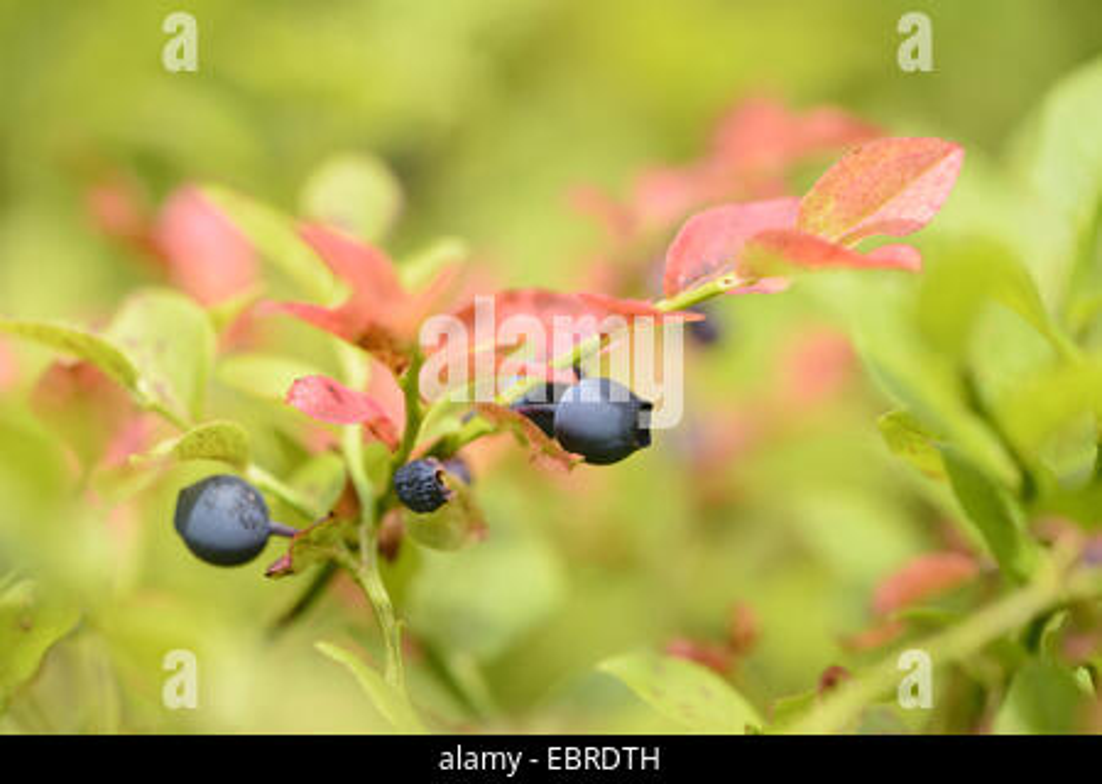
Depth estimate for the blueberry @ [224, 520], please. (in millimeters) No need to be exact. approx. 160 mm
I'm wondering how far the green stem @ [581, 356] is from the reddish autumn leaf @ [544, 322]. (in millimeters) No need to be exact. approx. 4 mm
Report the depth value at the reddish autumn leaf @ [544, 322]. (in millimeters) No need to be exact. approx. 153 mm
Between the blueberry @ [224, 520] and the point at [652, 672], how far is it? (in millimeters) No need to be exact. approx. 36 mm
